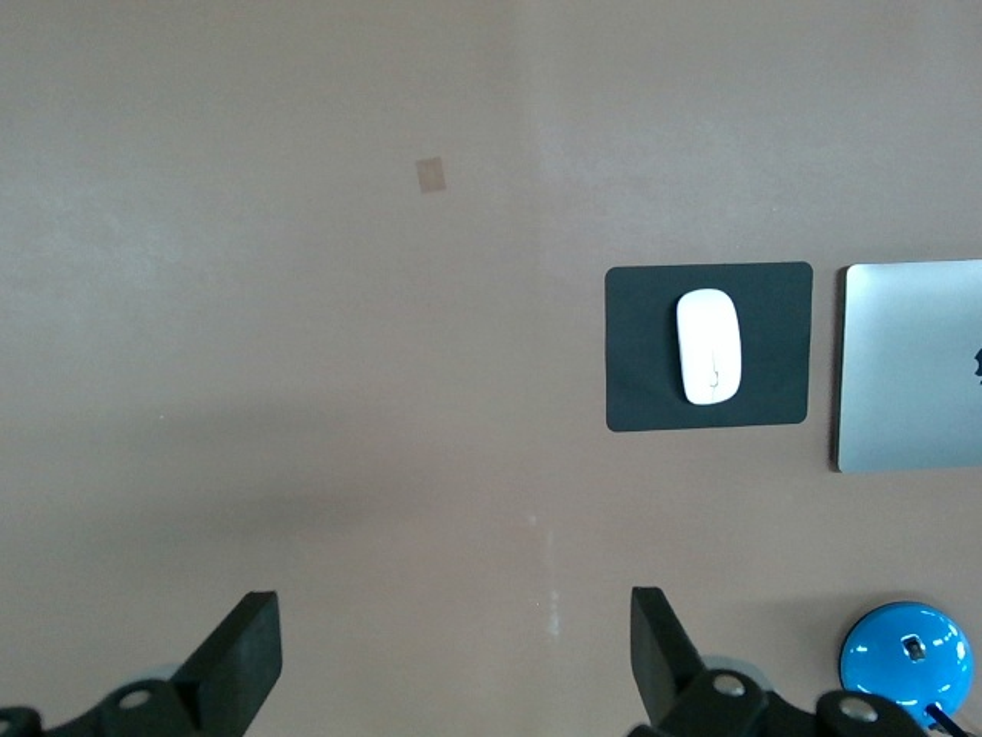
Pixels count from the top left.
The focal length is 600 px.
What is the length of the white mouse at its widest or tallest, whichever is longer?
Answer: 0.112 m
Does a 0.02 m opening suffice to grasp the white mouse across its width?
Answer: No
